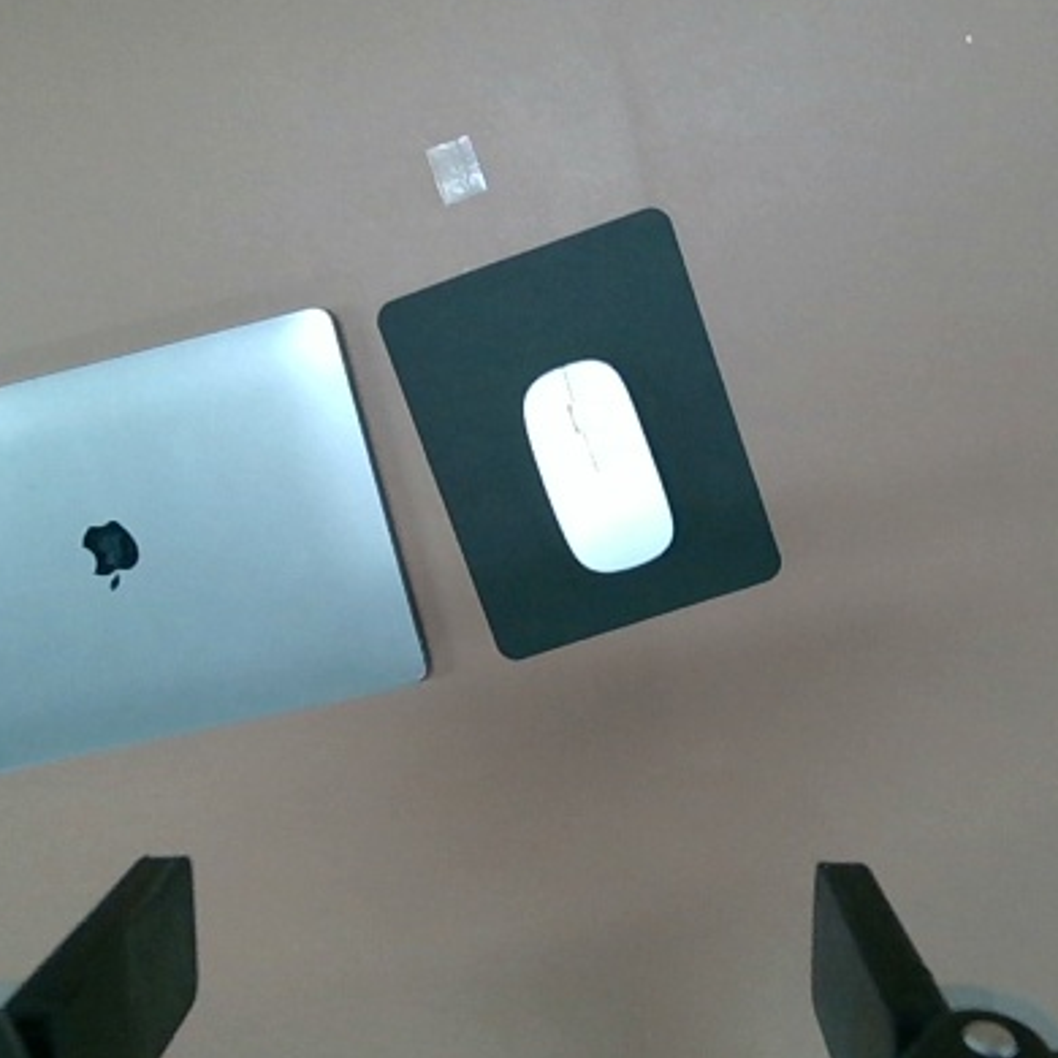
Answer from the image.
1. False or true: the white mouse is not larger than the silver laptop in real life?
true
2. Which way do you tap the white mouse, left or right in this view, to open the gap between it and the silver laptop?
right
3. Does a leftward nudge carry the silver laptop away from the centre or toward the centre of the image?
away from the centre
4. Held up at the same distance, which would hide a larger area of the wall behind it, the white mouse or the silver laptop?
the silver laptop
